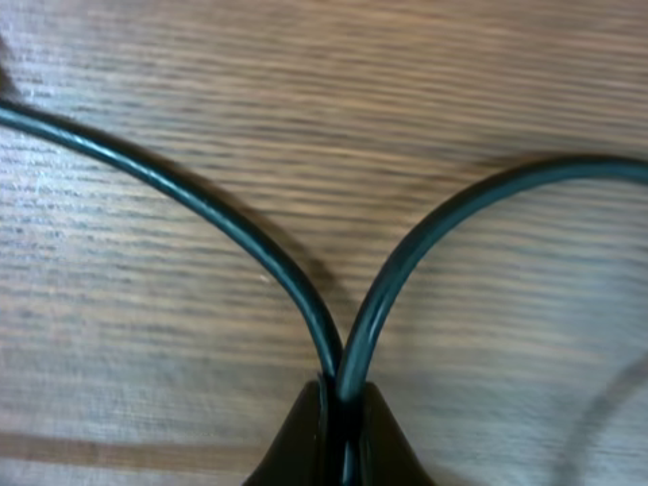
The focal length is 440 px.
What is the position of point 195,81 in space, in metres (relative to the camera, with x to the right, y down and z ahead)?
(-0.029, -0.036, 0.099)

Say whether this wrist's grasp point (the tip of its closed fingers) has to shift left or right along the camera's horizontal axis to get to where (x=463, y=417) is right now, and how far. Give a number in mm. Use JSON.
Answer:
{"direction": "right", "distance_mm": 31}

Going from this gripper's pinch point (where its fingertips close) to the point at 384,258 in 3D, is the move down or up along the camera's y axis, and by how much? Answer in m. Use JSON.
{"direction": "up", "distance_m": 0.031}

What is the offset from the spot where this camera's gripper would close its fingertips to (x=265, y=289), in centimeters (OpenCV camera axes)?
(-1.8, -2.4, 0.9)

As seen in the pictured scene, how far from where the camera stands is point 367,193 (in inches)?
4.01

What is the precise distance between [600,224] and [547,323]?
0.027 metres

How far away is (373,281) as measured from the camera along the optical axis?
98 millimetres

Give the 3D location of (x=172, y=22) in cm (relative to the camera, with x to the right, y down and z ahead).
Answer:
(-3.4, -4.9, 9.8)

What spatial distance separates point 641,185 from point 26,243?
0.478 ft

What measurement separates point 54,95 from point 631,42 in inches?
5.21

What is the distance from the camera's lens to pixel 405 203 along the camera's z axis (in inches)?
4.02

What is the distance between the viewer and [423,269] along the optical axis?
4.08 inches

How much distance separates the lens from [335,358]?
9.8 cm

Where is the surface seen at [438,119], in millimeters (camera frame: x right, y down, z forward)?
(26, -29, 100)

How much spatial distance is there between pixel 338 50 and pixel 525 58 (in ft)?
0.142

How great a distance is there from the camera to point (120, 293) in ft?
0.343

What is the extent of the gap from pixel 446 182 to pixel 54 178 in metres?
0.090

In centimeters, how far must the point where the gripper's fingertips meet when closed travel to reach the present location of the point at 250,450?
3.1

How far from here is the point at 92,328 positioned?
106mm

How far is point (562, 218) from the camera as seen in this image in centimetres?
10.2

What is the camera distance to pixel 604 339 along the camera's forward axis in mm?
106

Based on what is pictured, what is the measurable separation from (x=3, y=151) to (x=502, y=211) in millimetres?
115
